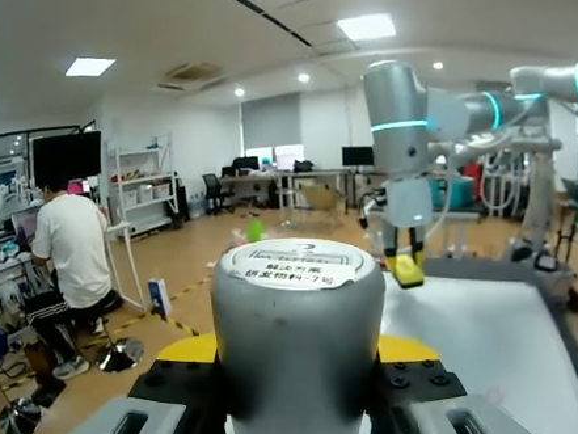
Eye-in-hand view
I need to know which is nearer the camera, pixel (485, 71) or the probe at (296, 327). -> The probe at (296, 327) is closer to the camera.
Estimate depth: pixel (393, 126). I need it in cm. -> 40.5 centimetres.
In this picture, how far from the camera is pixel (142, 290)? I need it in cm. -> 234.2 centimetres from the camera.
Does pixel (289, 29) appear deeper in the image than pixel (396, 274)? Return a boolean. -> true
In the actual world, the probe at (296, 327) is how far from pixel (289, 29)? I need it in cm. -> 346.7 centimetres
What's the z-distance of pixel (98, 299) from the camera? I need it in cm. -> It's about 121.5 centimetres away.
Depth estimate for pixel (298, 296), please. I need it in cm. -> Estimated at 6.3 centimetres.
